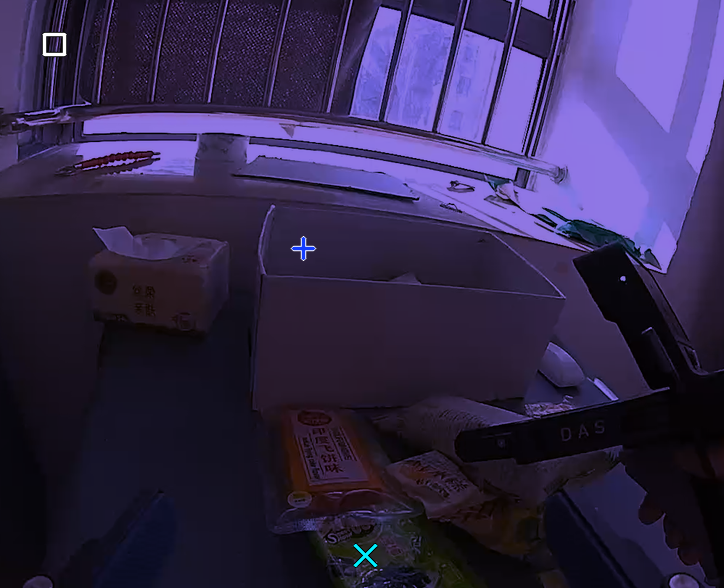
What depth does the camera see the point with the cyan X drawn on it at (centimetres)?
21.0 cm

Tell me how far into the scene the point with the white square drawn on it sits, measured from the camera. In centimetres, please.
65.7 cm

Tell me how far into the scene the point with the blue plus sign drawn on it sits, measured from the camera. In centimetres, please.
51.4 cm

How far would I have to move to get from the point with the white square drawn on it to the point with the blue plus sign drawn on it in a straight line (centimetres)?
76.6 cm

